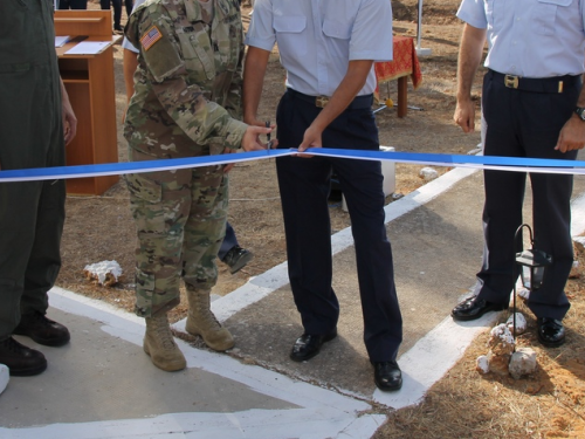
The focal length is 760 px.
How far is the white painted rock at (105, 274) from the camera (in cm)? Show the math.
Endpoints: (83, 272), (122, 272)
True size ≈ 22.1 cm
Size in the image = 122 − 83 = 39 px
Distance = focal length × true size ÷ size in the image = 760 × 22.1 ÷ 39 = 430.7 cm
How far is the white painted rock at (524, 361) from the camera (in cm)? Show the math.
Endpoints: (522, 347), (522, 377)
True size ≈ 12.9 cm
Size in the image = 377 − 347 = 30 px
Distance = focal length × true size ÷ size in the image = 760 × 12.9 ÷ 30 = 326.8 cm
